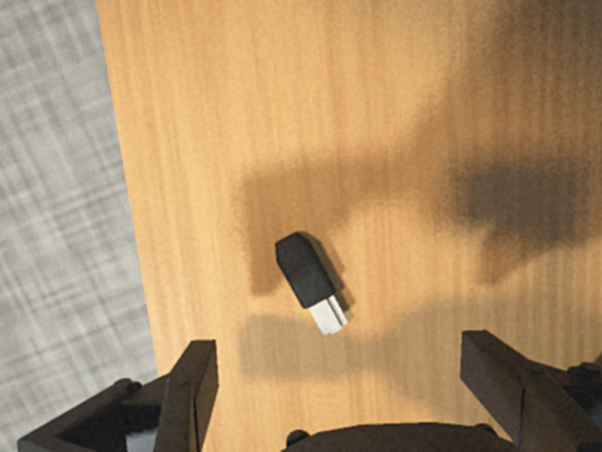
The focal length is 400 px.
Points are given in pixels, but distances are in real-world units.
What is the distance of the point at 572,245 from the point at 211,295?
161mm

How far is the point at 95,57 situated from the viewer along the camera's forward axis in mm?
155

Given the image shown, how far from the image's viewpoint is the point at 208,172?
0.165 meters

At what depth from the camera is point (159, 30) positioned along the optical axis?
0.154 m

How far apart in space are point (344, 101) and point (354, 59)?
0.054 feet

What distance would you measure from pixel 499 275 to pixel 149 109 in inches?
6.55

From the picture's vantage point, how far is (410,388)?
18.8cm

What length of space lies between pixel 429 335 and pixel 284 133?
0.365 ft

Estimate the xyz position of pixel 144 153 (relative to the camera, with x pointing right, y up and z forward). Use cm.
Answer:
(-6.5, 3.0, 16.1)

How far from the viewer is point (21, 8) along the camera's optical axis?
15.0 centimetres

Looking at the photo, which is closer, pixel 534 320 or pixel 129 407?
pixel 129 407

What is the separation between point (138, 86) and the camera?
15.7 cm

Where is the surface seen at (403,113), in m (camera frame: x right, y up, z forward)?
(0.042, 0.046, 0.167)

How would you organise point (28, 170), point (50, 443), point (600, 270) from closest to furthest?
1. point (50, 443)
2. point (28, 170)
3. point (600, 270)

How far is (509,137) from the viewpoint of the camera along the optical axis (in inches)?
6.76

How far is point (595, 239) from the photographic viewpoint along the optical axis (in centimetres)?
18.2

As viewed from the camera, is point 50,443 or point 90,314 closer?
point 50,443

